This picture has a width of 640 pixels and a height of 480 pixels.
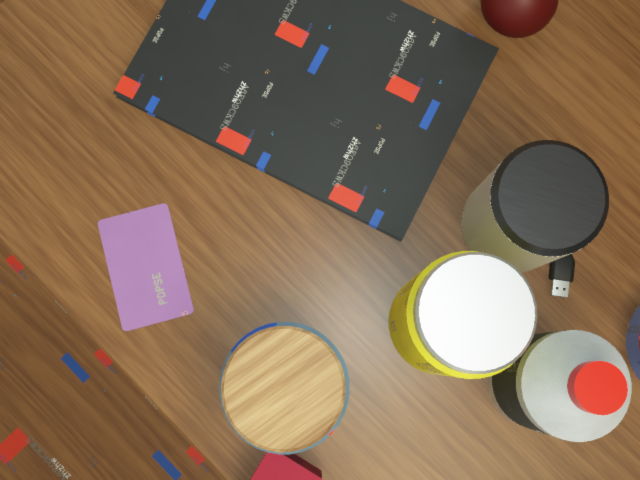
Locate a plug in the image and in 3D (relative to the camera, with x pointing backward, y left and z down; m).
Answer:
(561, 275), at (-0.588, -0.177, 0.026)

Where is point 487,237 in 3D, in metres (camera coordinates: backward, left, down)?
(-0.531, -0.111, -0.002)

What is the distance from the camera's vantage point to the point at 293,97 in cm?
60.5

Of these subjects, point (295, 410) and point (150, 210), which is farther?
point (150, 210)

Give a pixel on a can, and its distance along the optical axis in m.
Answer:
[537, 205], 0.493 m

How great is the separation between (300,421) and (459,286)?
0.12 m

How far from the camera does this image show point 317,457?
57.6 cm

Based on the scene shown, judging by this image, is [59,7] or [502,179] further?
[59,7]

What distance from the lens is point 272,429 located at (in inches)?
18.84

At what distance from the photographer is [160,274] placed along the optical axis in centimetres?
59.4

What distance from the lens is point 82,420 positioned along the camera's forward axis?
141.7cm

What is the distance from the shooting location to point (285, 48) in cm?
61.1

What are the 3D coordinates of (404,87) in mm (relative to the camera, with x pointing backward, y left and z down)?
(-607, -64, -116)

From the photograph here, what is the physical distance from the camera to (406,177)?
0.60 meters

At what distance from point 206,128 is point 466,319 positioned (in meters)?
0.26

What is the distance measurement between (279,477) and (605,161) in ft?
1.10

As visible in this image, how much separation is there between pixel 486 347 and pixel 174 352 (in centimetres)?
24.4

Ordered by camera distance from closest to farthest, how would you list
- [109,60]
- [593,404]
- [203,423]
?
[593,404] → [203,423] → [109,60]

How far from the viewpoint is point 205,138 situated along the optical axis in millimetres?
600
